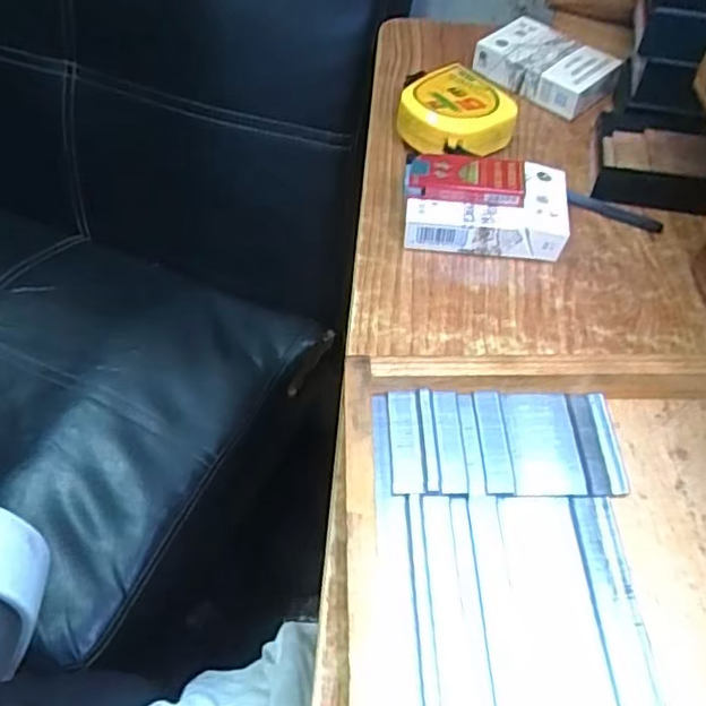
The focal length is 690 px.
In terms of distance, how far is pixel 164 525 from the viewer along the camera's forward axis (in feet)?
2.264

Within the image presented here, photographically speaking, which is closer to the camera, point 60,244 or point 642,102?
point 642,102

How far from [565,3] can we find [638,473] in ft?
1.211

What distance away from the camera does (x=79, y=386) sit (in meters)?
0.751

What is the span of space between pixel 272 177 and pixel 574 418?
1.799ft

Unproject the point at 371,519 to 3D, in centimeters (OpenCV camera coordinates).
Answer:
(0.7, 6.6, 27.4)

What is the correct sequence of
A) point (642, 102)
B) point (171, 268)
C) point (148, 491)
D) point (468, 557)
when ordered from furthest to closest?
point (171, 268)
point (148, 491)
point (642, 102)
point (468, 557)

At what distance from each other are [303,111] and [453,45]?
0.746 ft

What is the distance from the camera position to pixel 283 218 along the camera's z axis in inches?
31.72

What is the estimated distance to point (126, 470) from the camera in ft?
2.321

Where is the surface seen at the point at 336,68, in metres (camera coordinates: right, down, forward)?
(-0.017, -0.290, 0.701)

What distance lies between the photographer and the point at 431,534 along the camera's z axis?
28.8cm

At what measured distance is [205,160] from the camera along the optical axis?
81.6cm

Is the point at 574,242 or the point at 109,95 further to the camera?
the point at 109,95

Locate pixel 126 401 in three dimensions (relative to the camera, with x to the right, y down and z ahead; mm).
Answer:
(-244, 52, 741)

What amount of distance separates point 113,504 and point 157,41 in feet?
1.597

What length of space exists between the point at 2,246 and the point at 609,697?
0.891m

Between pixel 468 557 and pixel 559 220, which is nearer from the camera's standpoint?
pixel 468 557

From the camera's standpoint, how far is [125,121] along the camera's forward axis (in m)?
0.819

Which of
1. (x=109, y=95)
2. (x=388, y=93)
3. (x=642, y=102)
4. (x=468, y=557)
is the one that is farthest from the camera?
(x=109, y=95)

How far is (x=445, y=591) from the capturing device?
274mm

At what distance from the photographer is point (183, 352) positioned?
0.787 meters

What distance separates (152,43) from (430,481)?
0.636 m
